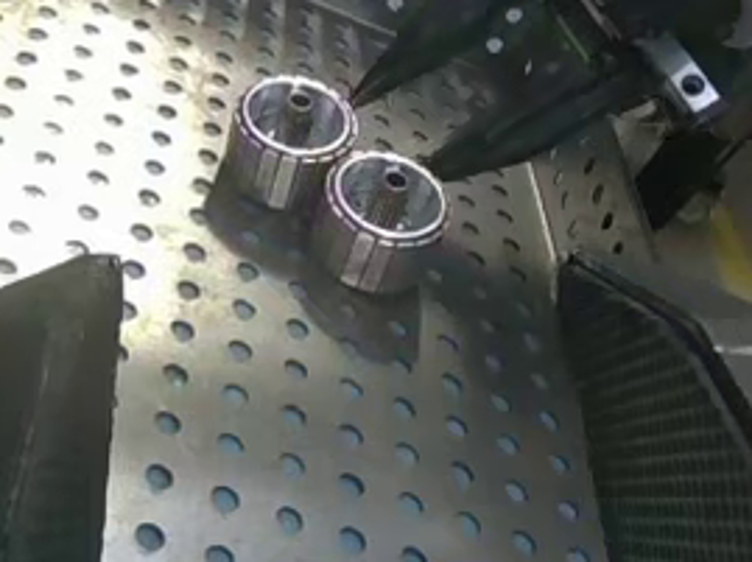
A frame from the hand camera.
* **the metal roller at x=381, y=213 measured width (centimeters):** 3
